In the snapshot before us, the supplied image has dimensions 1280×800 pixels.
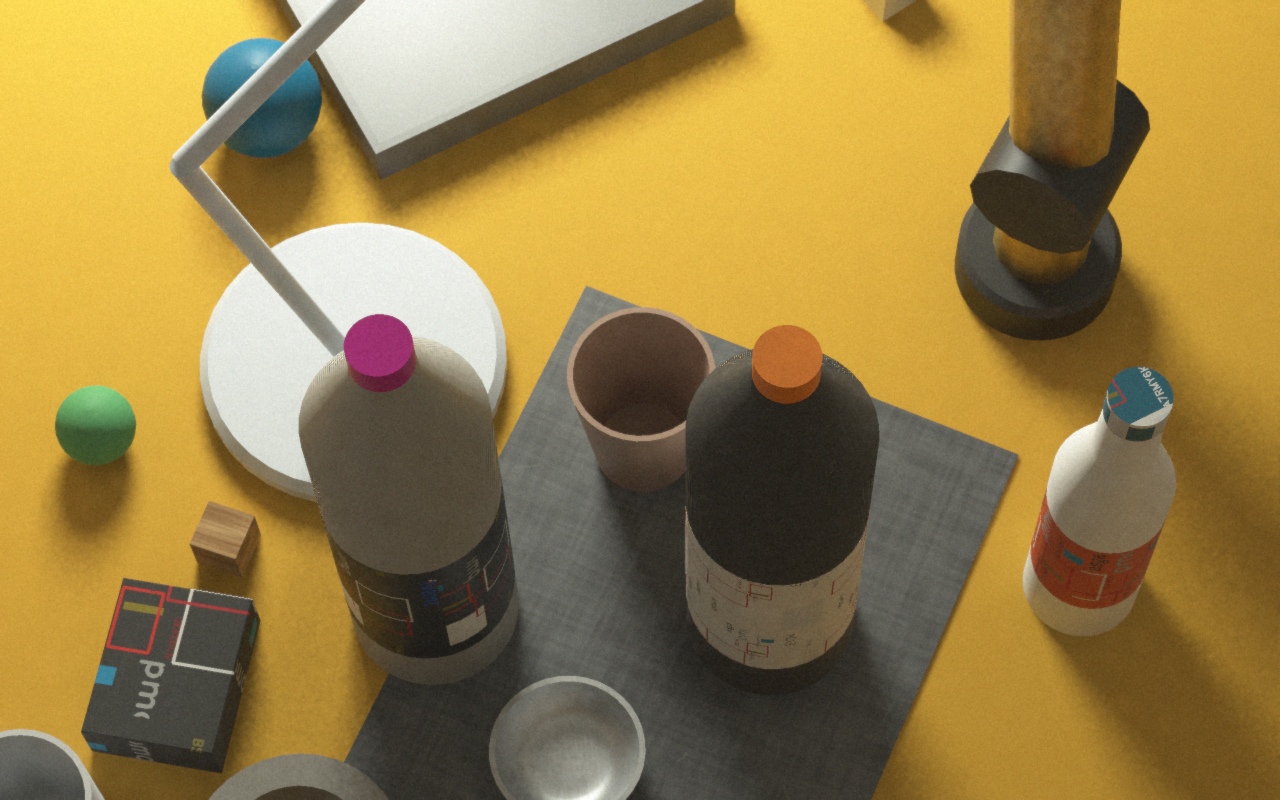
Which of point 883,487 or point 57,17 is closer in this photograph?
point 883,487

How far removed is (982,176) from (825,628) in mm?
244

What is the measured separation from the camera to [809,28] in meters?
1.694

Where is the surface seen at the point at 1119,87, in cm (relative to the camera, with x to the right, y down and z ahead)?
(24.4, -15.9, 149.1)

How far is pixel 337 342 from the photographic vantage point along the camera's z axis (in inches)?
61.17

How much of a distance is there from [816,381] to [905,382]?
34.3 centimetres

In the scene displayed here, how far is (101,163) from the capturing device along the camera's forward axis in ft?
5.458

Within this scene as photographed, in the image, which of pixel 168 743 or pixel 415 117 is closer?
pixel 168 743

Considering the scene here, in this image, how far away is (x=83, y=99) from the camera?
168.2 cm

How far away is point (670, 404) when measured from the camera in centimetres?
158.0

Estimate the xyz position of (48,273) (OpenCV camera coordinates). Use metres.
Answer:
(-0.329, -0.070, 1.634)

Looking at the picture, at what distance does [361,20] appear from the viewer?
1698mm

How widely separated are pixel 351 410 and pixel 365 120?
0.386 meters

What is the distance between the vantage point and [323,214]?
1.647 m

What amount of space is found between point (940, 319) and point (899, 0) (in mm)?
200

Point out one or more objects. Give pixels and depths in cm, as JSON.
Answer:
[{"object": "box", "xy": [171, 675], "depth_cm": 149.8}, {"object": "ball", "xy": [95, 425], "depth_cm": 154.9}]

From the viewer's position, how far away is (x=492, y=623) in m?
1.488

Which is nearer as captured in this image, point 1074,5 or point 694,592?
point 1074,5
